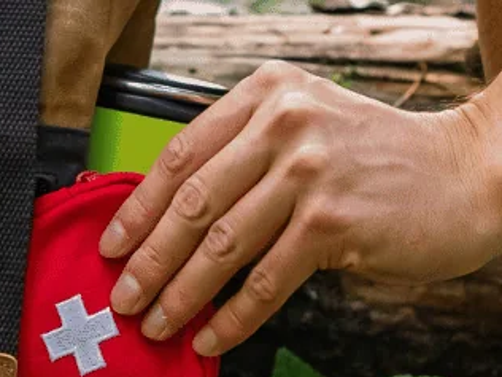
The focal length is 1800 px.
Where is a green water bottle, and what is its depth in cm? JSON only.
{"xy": [142, 116], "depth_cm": 74.9}
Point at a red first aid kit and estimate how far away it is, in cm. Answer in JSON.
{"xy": [88, 357], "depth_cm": 72.6}
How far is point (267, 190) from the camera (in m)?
0.710
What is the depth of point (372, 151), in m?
0.716
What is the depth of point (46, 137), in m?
0.728
